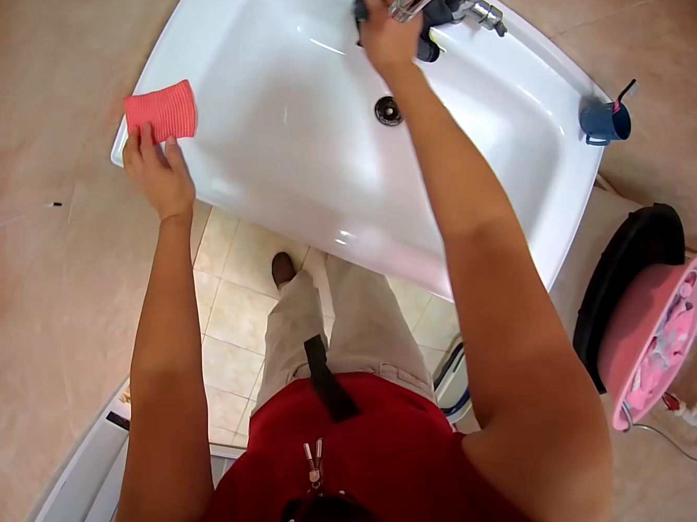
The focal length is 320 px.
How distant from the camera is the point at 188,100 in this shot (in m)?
0.380

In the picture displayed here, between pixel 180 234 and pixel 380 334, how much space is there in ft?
1.354

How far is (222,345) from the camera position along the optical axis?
52.94 inches

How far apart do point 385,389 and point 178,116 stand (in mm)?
496

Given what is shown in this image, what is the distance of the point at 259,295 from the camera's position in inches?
52.37

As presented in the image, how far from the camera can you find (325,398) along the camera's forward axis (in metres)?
0.384

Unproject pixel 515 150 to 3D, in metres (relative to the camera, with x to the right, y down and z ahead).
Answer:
(0.315, -0.199, 0.513)

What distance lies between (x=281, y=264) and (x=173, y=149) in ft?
2.842

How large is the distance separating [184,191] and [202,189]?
34mm

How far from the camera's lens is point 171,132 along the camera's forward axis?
38.6 centimetres

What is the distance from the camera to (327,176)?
1.688ft

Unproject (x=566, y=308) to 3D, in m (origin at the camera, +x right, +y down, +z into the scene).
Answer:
(0.493, 0.115, 0.593)

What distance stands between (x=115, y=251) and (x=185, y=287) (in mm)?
313

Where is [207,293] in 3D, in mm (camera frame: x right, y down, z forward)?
(-585, 142, 1238)

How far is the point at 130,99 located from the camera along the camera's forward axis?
35.8cm

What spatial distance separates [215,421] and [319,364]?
149.0 cm

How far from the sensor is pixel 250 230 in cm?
123.7

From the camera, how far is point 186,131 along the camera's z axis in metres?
0.394
